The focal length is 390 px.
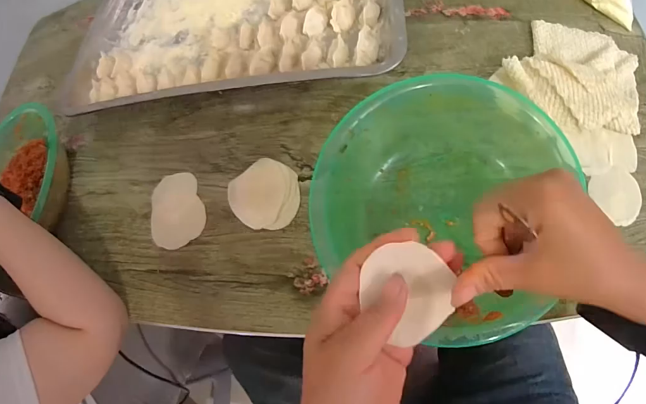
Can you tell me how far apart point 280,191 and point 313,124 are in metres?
0.087

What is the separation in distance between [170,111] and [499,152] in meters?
0.397

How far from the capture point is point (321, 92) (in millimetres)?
437

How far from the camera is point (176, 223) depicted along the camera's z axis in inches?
16.40

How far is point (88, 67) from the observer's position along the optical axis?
1.635 ft

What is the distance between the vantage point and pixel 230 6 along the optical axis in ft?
1.681

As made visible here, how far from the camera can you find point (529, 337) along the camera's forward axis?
0.472 m

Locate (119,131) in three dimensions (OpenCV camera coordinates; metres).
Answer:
(-0.282, -0.092, 0.476)

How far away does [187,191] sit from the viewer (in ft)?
1.405

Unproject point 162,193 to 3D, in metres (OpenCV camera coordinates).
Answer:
(-0.190, -0.008, 0.432)

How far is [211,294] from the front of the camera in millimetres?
384

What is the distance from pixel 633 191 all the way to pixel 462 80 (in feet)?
0.782

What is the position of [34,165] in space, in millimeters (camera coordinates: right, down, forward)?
(-432, -46, 459)

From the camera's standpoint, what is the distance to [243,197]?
408mm

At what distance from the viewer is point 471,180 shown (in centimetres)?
37.7
